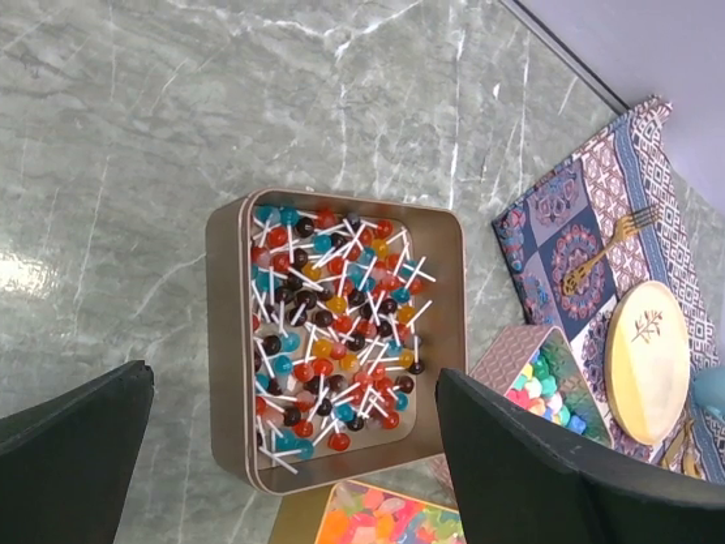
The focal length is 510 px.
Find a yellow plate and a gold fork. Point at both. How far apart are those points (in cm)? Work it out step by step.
Yellow plate: pixel (647, 348), depth ≈ 64.6 cm
Gold fork: pixel (630, 225), depth ≈ 63.7 cm
Offset across the image ≈ 15.9 cm
Depth offset = 64.6 - 63.7 = 0.9 cm
Total distance = √(offset across the image² + depth offset²) = √(15.9² + 0.9²) = 15.9 cm
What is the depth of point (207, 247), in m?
0.333
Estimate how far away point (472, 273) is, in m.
0.479
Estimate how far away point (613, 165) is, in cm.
61.8
